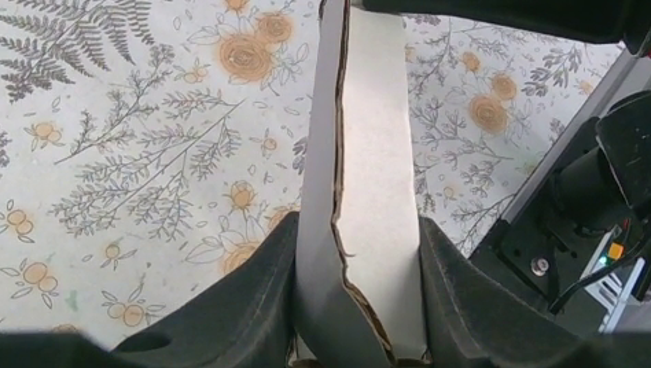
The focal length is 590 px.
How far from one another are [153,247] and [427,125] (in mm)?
243

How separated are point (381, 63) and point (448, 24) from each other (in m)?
0.431

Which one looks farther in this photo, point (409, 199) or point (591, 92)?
point (591, 92)

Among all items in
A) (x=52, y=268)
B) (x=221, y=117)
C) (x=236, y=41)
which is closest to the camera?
(x=52, y=268)

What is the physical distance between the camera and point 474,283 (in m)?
0.099

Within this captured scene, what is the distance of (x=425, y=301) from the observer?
107 millimetres

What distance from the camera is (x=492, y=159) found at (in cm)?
50.6

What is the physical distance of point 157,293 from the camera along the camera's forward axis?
379 millimetres

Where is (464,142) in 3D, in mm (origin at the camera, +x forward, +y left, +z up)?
(504, -122, 36)

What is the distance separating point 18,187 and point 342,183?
317 mm

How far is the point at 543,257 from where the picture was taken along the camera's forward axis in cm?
46.8

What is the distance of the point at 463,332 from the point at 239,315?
0.105 ft

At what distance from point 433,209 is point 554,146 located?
0.154 metres

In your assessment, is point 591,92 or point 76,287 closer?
point 76,287

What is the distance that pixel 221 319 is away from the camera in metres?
0.086

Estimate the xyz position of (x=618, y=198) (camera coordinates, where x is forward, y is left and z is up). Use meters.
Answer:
(0.436, -0.225, -0.011)

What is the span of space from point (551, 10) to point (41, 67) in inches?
14.00

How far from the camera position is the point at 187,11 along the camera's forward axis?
469 mm

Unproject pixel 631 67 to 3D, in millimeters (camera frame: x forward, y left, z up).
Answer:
(615, -335, 127)

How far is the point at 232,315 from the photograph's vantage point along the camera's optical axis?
8.8 centimetres

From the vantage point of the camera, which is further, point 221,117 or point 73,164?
point 221,117

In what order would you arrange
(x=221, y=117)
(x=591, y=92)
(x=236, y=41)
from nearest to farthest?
(x=221, y=117) → (x=236, y=41) → (x=591, y=92)

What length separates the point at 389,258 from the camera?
0.383 feet
